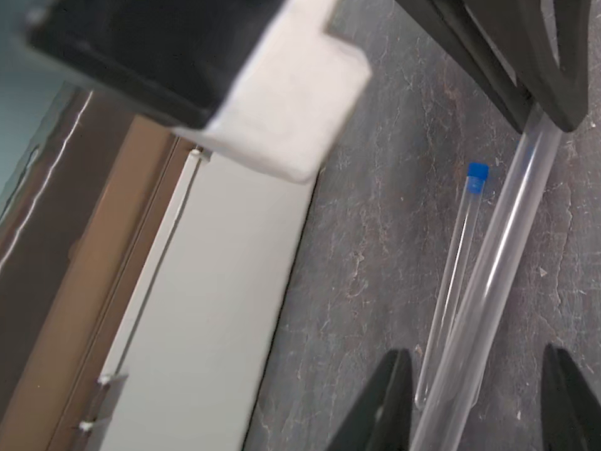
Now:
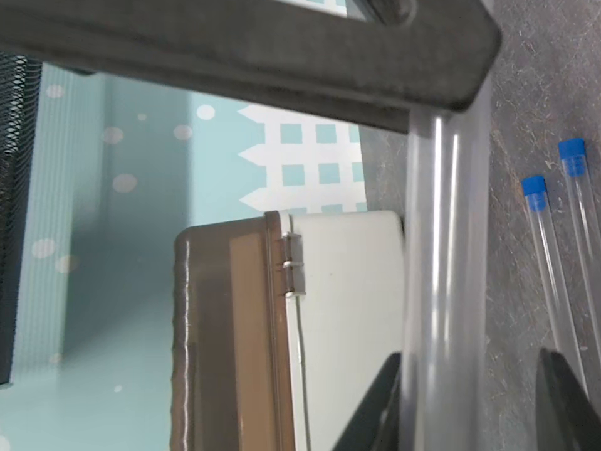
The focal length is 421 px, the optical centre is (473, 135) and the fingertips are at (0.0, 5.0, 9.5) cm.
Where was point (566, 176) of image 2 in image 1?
[509, 178]
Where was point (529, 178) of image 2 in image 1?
[475, 164]
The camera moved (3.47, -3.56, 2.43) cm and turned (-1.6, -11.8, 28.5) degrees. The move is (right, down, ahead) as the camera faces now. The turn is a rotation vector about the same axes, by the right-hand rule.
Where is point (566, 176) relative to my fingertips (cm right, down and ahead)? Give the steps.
Same point in image 1: (509, 178)
Lens distortion: small
Without the rotation = (509, 178) rotated by (1.6, 11.8, -28.5) degrees = (610, 123)
Parallax in y = 123 − 176 = -53 px
Pixels from centre = 123 − 135 = -12 px
Depth = (focal length × move down − pixels from centre × move ahead) ÷ parallax = (421 × (-3.56) − (-12) × 2.43) ÷ (-53) = (-1498.76 − (-29.16)) ÷ (-53) = -1469.6 ÷ (-53) = 27.7 cm
Right of the camera ≈ 6.1 cm
Down from the camera ≈ 2.5 cm
From the fingertips = (right, down, depth) − fingertips = (6.1, 2.5, 27.7) − (0.0, 5.0, 9.5) = (6.1, -2.5, 18.2) cm
Between the fingers? no
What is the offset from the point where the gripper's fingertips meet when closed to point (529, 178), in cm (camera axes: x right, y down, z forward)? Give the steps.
Same point in image 1: (475, 164)
Lens distortion: small
Without the rotation = (475, 164) rotated by (1.6, 11.8, -28.5) degrees = (571, 127)
Parallax in y = 127 − 178 = -51 px
Pixels from centre = 127 − 135 = -8 px
Depth = (focal length × move down − pixels from centre × move ahead) ÷ parallax = (421 × (-3.56) − (-8) × 2.43) ÷ (-51) = (-1498.76 − (-19.44)) ÷ (-51) = -1479.32 ÷ (-51) = 29.0 cm
Right of the camera ≈ 3.9 cm
Down from the camera ≈ 2.7 cm
From the fingertips = (right, down, depth) − fingertips = (3.9, 2.7, 29.0) − (0.0, 5.0, 9.5) = (3.9, -2.3, 19.5) cm
Between the fingers? no
